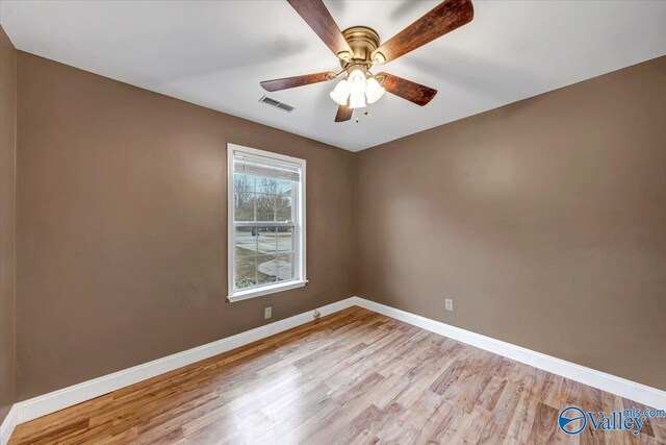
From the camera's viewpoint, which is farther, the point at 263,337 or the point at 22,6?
the point at 263,337

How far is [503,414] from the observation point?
1.74 meters

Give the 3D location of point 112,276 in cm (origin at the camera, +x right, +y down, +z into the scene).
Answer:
(-176, 43, 198)

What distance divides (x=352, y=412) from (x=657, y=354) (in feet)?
7.30

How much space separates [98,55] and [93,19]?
39 cm

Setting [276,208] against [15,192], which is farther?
[276,208]

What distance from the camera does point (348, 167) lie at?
12.7 ft

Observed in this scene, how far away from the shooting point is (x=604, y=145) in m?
1.97

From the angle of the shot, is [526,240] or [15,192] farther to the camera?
[526,240]

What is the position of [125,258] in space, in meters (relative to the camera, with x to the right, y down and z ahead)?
(-1.71, 0.30, 2.03)

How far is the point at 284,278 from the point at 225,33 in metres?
2.48

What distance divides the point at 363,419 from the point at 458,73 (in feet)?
8.63

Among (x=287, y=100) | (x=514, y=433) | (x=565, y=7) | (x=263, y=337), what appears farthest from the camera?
(x=263, y=337)

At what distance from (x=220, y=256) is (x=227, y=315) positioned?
61cm

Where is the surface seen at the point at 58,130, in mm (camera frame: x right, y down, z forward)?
(-1984, -663, 1788)

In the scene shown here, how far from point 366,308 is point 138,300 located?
9.07 ft

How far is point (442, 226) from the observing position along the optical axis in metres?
2.93

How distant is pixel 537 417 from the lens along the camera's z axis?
67.2 inches

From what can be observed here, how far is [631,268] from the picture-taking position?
188 cm

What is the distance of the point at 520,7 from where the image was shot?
1340 mm

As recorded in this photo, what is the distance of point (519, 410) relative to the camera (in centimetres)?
177

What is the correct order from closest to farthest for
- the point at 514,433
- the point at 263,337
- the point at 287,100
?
the point at 514,433, the point at 287,100, the point at 263,337

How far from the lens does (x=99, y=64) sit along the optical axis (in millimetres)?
1807
